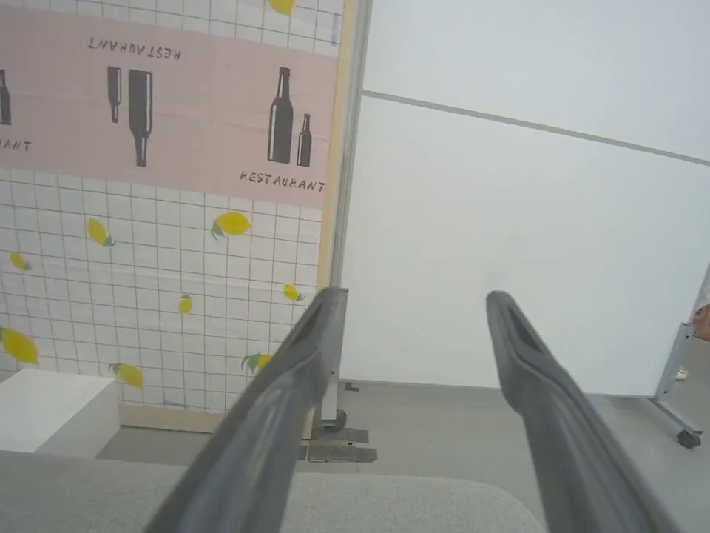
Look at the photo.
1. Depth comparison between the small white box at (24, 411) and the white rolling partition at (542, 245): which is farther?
The white rolling partition
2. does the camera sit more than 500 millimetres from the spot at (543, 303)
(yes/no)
Yes
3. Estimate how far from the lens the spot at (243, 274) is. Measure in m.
0.848 metres
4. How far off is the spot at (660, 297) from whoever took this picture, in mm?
1010 millimetres
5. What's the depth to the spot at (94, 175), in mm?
800 millimetres
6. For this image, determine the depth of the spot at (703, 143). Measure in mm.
880 millimetres
